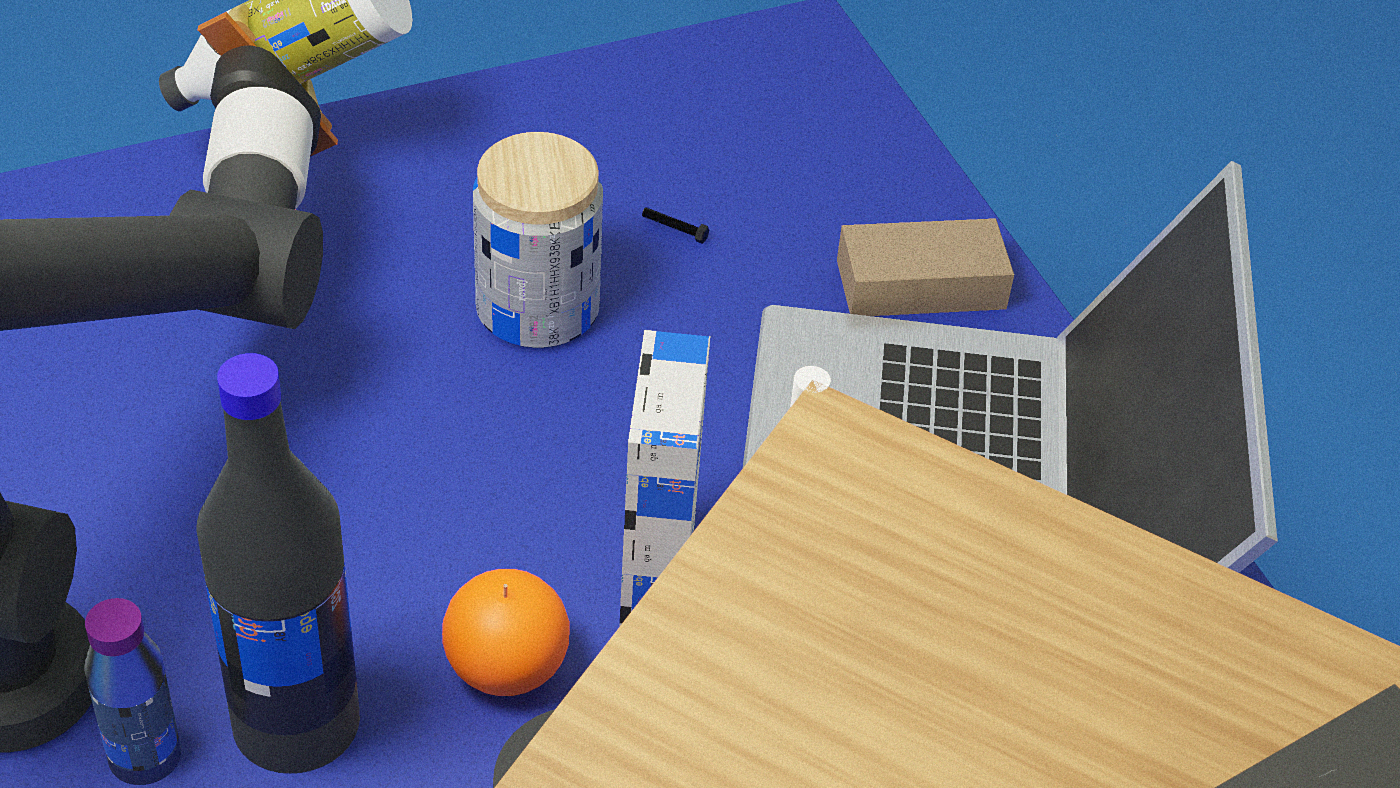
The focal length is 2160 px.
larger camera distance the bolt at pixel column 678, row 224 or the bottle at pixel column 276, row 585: bolt
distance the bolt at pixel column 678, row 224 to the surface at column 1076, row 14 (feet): 5.4
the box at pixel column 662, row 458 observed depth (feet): 4.1
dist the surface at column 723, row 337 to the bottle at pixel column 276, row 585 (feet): 1.6
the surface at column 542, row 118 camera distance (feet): 5.6
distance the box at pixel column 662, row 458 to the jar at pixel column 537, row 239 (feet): 0.9
